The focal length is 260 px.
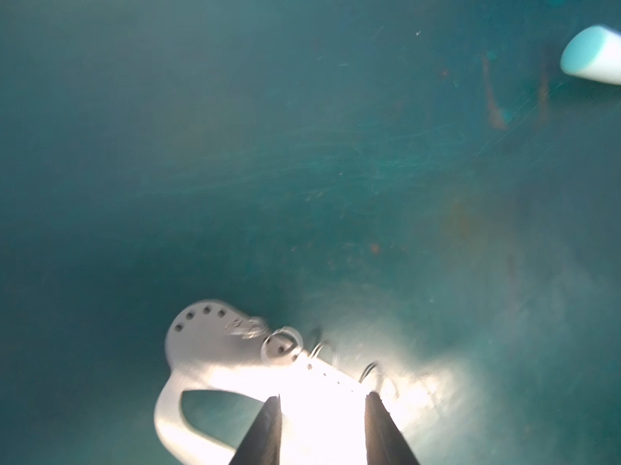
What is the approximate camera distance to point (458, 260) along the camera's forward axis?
17.5cm

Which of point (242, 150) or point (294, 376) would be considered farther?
point (242, 150)

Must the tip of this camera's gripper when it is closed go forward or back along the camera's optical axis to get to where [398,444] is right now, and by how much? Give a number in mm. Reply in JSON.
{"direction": "back", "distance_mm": 26}

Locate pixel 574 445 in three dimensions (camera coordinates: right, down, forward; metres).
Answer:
(0.185, 0.139, 0.162)

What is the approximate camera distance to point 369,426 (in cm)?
7.9

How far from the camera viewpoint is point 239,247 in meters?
0.160

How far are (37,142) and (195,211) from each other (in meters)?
0.092

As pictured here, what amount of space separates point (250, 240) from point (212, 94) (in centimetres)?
9.1

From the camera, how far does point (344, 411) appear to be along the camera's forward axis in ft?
0.492

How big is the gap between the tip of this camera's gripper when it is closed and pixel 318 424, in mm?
76

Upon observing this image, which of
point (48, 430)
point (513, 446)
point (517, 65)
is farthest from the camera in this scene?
point (517, 65)

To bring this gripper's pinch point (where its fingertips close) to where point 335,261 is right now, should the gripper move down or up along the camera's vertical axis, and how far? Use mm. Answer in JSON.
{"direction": "up", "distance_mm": 41}

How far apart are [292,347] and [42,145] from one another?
0.179m

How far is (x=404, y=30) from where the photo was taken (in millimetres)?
200

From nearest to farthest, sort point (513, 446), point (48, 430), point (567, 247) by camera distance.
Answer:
point (48, 430) < point (513, 446) < point (567, 247)

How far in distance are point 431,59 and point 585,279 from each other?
0.624 feet

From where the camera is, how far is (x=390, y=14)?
0.659 ft

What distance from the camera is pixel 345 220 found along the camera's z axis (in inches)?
6.72

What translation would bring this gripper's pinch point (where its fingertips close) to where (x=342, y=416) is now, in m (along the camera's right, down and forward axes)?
(0.017, 0.046, 0.060)

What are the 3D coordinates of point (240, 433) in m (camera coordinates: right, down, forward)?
(-0.040, 0.108, 0.142)

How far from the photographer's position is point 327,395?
0.494ft

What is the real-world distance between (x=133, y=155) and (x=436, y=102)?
203 millimetres

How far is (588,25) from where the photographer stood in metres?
0.222

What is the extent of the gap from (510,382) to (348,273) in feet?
0.434

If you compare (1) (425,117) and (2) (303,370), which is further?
(1) (425,117)

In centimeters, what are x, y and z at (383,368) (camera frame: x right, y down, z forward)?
(4.6, 8.1, 15.7)
